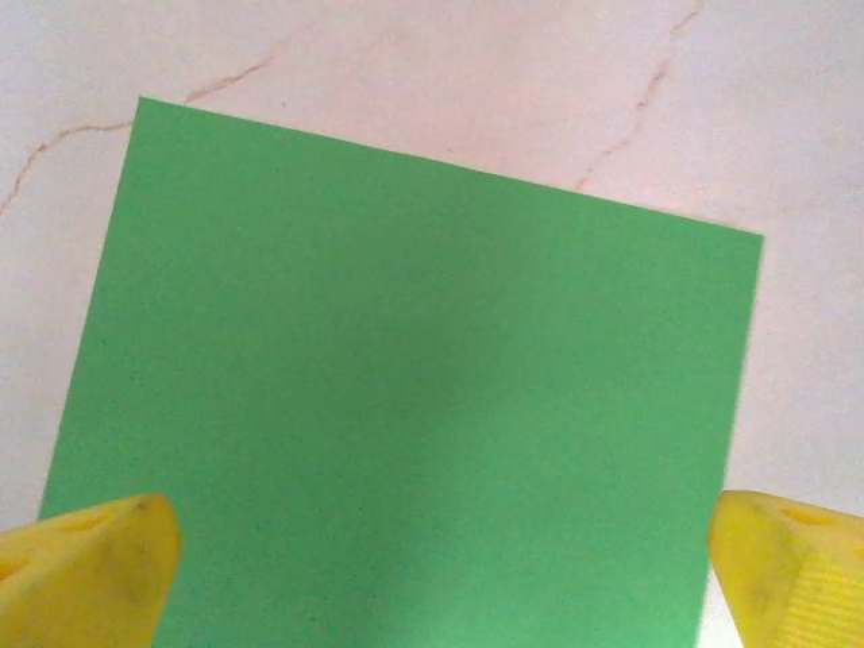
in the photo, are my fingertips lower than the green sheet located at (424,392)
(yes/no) yes
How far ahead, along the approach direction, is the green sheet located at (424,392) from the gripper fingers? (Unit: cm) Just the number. 6.5
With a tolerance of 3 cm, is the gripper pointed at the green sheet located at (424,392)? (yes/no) yes
